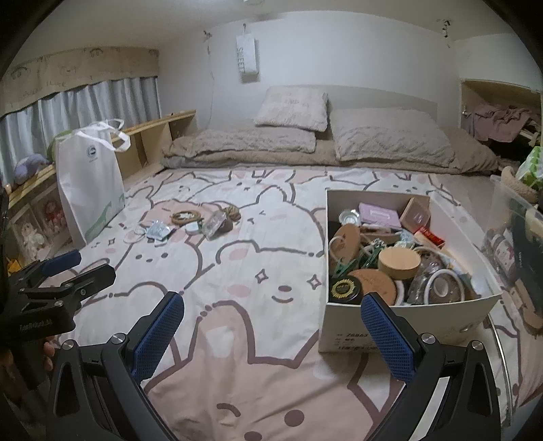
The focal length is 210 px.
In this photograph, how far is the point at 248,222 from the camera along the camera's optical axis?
56.5 cm

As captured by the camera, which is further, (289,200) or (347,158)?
(347,158)

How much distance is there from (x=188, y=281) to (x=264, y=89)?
1.27 m

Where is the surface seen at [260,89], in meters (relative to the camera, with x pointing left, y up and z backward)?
(0.087, 0.942, -1.129)

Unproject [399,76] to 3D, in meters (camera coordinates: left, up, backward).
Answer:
(-0.812, 1.007, -0.872)

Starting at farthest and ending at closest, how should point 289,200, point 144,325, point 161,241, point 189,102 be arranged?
point 189,102 > point 289,200 > point 161,241 > point 144,325

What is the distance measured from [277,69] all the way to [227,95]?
1.245ft

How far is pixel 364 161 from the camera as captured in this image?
2.848 feet

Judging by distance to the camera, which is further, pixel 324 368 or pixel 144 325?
pixel 324 368

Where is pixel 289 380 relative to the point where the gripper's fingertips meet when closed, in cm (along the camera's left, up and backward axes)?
(-2.0, -15.2, -9.0)

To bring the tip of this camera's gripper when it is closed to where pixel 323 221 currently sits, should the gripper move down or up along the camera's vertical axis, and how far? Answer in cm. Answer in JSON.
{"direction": "up", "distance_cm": 6.7}

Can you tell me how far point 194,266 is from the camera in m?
0.43

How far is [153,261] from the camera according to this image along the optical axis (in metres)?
0.45

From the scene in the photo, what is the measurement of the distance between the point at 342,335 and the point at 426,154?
996 mm

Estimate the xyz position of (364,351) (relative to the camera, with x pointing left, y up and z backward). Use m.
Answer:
(-0.127, -0.165, -0.238)

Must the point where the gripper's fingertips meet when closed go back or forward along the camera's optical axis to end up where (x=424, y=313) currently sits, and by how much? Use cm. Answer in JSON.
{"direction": "forward", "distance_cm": 4.4}

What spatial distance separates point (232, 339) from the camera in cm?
28.2

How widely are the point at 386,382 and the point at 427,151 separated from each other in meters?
1.03

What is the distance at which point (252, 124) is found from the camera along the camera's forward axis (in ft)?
3.45

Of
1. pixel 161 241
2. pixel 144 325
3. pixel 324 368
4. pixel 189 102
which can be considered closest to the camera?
pixel 144 325

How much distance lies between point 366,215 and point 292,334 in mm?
278

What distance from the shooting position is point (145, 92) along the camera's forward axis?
1048mm

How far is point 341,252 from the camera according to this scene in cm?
33.2

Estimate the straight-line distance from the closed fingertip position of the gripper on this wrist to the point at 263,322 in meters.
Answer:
0.21

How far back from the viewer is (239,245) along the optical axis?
1.587 ft

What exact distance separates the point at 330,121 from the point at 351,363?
1.17m

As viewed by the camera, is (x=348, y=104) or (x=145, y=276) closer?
(x=145, y=276)
